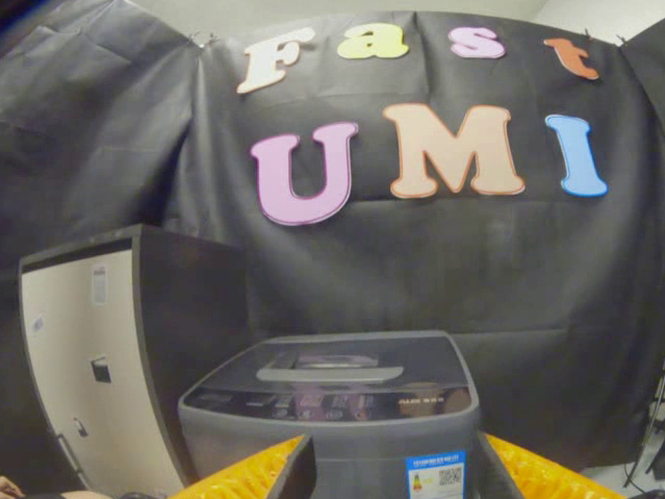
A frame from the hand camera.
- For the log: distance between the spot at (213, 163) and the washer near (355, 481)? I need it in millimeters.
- 968 millimeters
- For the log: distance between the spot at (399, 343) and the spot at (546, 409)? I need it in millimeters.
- 520 millimeters
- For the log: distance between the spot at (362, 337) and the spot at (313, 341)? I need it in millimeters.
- 96 millimeters
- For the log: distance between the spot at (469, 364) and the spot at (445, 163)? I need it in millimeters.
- 557 millimeters
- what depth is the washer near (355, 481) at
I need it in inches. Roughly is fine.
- 10 inches
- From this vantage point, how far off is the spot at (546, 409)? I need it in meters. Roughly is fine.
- 0.66 meters
